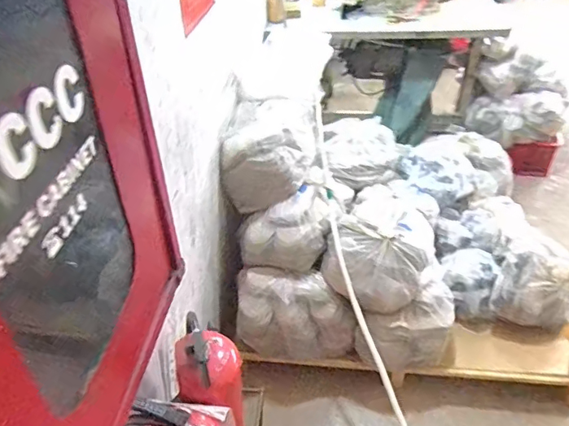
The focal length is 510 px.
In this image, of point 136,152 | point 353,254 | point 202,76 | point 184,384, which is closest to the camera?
point 136,152

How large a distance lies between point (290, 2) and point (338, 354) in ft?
5.662

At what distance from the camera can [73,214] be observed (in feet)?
1.294

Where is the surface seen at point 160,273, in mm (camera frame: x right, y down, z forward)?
(-151, 74, 607)

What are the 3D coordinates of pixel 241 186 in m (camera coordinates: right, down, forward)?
(-0.153, -0.093, 1.775)

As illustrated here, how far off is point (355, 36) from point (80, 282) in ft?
8.343

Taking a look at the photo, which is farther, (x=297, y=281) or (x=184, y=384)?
(x=297, y=281)

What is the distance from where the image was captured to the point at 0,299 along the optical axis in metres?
0.318

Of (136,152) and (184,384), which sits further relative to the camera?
(184,384)

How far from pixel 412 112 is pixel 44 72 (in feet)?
8.529

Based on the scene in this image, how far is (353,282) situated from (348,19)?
5.250 feet

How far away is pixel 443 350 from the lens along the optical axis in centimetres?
165.8

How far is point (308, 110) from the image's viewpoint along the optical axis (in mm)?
1938

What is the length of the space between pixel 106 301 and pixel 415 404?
4.928 ft

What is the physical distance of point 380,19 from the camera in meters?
2.620

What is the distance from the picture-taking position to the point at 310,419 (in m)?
1.622

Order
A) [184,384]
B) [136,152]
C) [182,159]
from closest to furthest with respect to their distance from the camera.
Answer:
[136,152]
[184,384]
[182,159]

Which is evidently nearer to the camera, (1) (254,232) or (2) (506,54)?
(1) (254,232)

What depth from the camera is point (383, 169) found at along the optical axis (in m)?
2.048

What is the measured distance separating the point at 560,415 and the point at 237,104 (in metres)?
1.481

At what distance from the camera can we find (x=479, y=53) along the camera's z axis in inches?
104.00

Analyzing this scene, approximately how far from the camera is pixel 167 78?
3.725ft

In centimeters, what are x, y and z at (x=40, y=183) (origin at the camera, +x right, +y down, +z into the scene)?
(-17.2, -2.1, 34.6)
